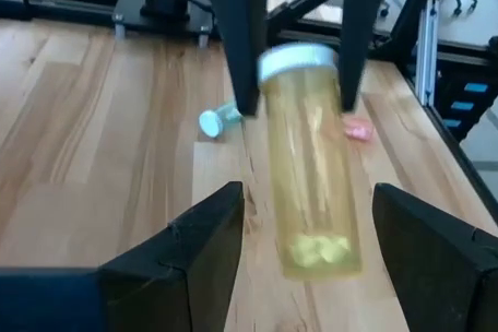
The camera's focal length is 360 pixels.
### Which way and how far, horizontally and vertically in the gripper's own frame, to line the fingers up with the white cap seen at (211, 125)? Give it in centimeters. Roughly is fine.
Aligning the claw with the white cap seen at (211, 125) in the tool frame takes 8 cm to the left and 5 cm down.

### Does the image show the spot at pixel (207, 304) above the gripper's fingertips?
No.

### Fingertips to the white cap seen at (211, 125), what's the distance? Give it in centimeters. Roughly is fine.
The white cap seen at (211, 125) lies roughly 26 cm from the fingertips.

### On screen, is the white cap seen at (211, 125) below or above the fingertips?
The white cap seen at (211, 125) appears above the fingertips in the picture.

